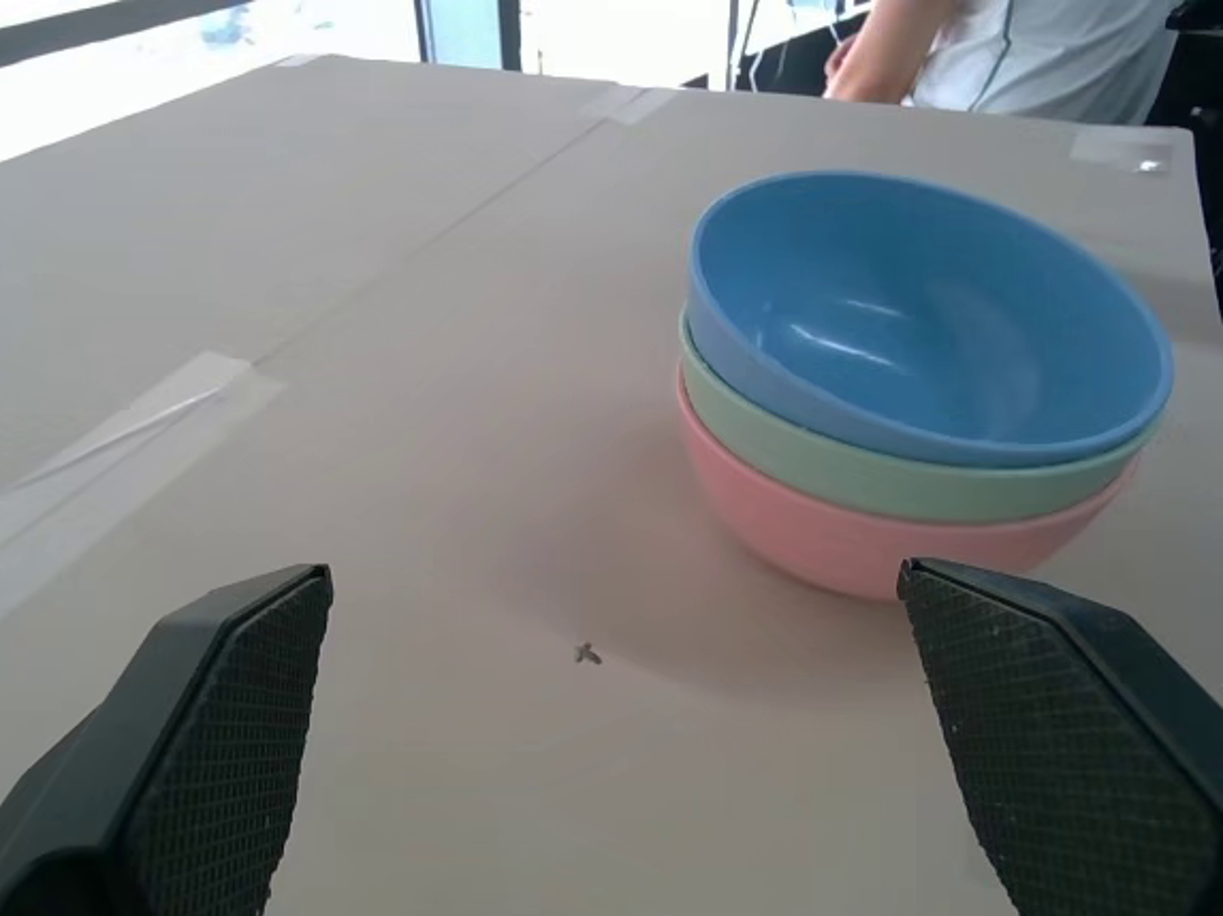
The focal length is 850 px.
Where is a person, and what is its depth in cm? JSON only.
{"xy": [989, 48], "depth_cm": 88.7}
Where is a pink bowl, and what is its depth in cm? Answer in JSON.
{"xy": [829, 537], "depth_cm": 23.4}
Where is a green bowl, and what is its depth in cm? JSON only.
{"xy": [882, 468], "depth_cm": 21.0}
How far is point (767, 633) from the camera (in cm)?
26.3
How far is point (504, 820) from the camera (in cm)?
22.1
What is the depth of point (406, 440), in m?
0.34
